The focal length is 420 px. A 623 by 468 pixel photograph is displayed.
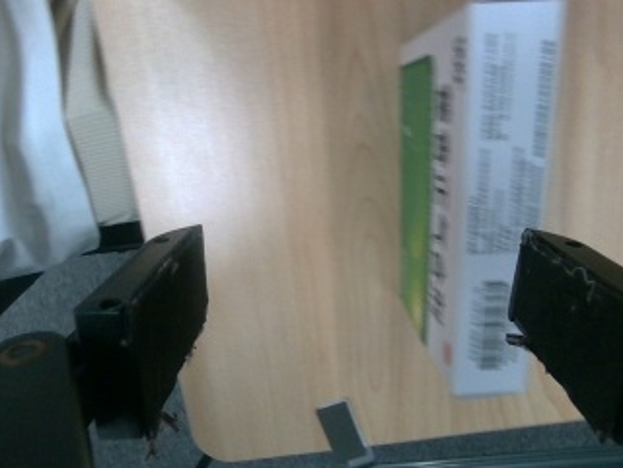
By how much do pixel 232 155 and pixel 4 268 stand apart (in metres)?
0.21

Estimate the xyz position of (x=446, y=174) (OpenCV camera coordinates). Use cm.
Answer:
(5.1, -2.2, 15.8)

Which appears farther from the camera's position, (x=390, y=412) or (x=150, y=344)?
(x=390, y=412)

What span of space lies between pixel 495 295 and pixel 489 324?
0.01m

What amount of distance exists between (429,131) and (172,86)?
0.432 feet

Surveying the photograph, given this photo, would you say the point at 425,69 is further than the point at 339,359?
No

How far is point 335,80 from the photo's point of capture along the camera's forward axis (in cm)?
21.8

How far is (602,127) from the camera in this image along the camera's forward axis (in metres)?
0.23

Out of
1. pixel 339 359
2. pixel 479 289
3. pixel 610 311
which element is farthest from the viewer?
pixel 339 359

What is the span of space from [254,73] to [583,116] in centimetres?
17.8

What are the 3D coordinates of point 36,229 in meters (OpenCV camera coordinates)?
(-0.196, -0.003, 0.301)

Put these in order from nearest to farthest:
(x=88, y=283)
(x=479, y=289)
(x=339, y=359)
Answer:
(x=479, y=289), (x=339, y=359), (x=88, y=283)

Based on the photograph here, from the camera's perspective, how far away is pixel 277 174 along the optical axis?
0.758 feet

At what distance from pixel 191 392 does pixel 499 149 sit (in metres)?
0.23

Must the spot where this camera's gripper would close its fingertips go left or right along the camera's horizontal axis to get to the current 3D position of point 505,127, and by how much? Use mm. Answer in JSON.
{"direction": "right", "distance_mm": 53}

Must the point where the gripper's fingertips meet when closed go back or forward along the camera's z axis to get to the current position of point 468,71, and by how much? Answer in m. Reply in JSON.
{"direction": "forward", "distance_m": 0.020}

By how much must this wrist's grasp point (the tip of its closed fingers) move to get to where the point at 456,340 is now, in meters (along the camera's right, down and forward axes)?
(0.044, 0.033, 0.046)

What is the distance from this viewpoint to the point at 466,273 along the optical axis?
150 mm

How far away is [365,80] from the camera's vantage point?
8.59 inches

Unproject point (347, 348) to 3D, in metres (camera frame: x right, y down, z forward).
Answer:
(0.023, 0.071, 0.263)

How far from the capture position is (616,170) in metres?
0.24

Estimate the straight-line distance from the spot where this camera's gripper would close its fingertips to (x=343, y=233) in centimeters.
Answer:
13.0

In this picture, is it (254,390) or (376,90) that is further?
(254,390)

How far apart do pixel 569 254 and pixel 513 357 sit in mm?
92

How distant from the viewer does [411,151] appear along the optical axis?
8.13 inches

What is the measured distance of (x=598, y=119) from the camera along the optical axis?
0.23 metres

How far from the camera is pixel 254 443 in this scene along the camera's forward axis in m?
0.28
